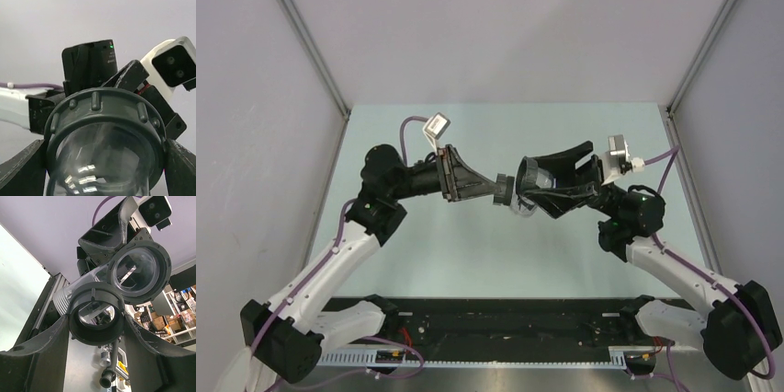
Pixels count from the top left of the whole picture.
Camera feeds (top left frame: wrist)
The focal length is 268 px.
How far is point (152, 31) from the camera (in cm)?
75.1
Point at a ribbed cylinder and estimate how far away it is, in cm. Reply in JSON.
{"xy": [105, 154], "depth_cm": 12.8}
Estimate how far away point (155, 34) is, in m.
0.75
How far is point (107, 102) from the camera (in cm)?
13.7
